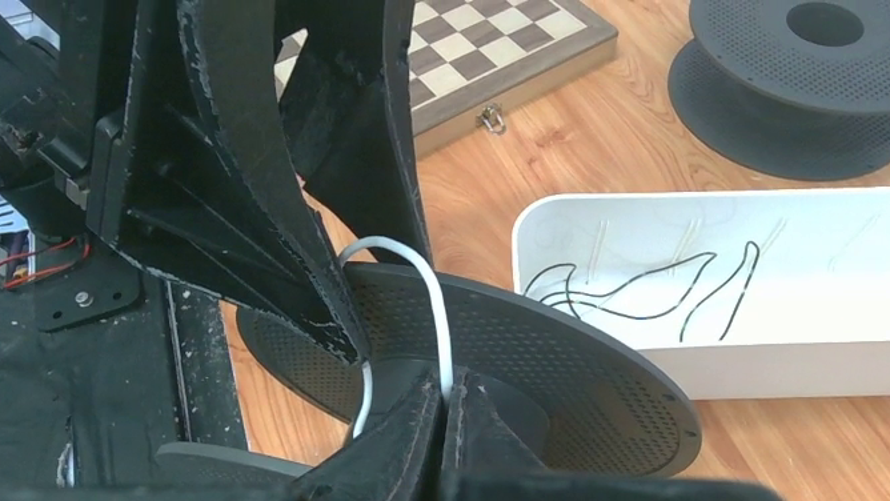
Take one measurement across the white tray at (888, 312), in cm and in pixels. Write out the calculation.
Real size ≈ 11.9 cm
Edges: (773, 192), (777, 396)
Size in the image = √((777 - 773)² + (396 - 192)²) = 204 px
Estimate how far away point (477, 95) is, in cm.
46.1
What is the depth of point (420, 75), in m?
0.47
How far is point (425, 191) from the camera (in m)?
0.44
